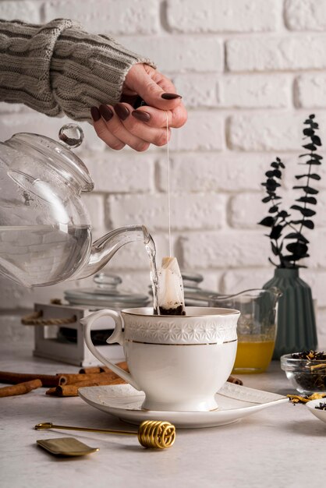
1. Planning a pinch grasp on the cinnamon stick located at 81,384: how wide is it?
12 mm.
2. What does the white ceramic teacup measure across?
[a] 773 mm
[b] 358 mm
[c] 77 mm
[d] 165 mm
[c] 77 mm
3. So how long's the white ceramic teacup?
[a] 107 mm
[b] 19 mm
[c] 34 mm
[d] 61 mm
[a] 107 mm
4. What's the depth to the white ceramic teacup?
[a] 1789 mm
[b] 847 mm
[b] 847 mm
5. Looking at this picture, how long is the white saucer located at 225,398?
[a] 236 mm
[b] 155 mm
[b] 155 mm
